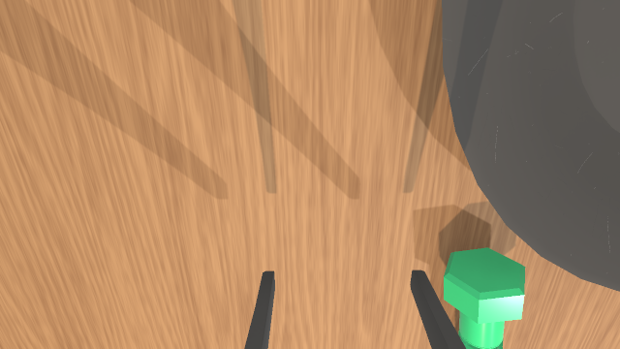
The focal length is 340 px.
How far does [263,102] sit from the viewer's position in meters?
0.11

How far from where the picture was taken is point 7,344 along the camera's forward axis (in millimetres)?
157

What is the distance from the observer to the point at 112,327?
5.98 inches

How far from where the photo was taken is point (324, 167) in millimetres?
119

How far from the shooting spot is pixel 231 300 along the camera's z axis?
0.14 meters

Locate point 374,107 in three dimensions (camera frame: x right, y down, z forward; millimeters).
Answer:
(21, -22, 111)

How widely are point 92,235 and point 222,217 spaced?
52 millimetres

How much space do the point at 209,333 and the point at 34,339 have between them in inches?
3.17

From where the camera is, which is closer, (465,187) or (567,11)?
(567,11)

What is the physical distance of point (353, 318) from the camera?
0.489 feet

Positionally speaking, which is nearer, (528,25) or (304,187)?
(528,25)

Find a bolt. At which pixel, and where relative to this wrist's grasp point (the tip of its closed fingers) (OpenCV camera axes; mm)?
(483, 295), offset (47, 6, 3)

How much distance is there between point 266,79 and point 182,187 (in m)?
0.05

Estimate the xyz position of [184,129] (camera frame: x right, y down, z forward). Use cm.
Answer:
(-4.2, -1.5, 11.4)

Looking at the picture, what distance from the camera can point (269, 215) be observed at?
128 mm

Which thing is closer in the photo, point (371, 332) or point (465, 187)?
point (465, 187)

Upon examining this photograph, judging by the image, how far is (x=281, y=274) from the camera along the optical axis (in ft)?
0.46
